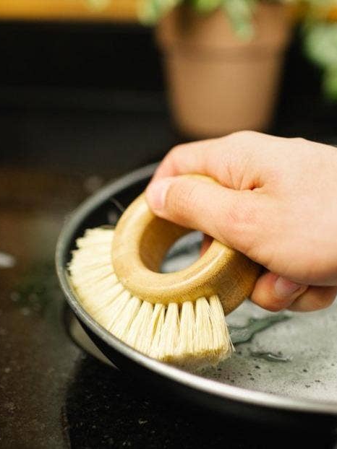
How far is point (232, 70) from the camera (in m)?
0.832
